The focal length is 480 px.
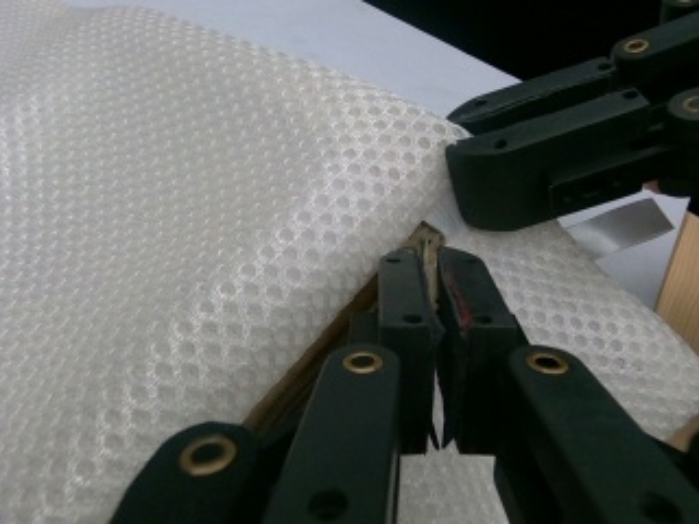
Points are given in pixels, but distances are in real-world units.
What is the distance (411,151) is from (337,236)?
0.027m

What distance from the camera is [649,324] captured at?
0.354 feet

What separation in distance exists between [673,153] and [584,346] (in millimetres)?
45

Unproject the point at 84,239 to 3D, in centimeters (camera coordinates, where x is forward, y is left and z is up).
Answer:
(15.6, 8.4, 0.7)

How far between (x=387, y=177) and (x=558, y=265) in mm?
53

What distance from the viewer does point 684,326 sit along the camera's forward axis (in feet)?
0.730

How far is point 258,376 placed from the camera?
0.101 metres

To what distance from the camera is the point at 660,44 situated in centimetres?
11.1

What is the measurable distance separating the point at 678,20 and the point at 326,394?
5.10 inches

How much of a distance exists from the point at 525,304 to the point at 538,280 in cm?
1.3

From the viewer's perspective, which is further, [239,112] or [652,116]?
[239,112]

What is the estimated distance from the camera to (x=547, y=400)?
0.194 ft

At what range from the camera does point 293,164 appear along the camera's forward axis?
123 mm

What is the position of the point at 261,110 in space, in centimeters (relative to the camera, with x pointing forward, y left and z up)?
(13.8, 2.5, 4.4)

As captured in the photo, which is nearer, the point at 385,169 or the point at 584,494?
the point at 584,494

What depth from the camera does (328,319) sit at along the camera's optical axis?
98 mm

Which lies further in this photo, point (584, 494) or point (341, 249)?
point (341, 249)

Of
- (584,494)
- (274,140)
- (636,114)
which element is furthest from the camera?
(274,140)

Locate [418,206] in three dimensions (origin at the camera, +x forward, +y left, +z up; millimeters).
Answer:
(113, -17, 13)

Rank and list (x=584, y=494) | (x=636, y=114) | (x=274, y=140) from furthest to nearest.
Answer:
(x=274, y=140)
(x=636, y=114)
(x=584, y=494)

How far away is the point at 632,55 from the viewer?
0.112m

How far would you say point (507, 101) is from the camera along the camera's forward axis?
115mm

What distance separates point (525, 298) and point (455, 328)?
1.45 inches
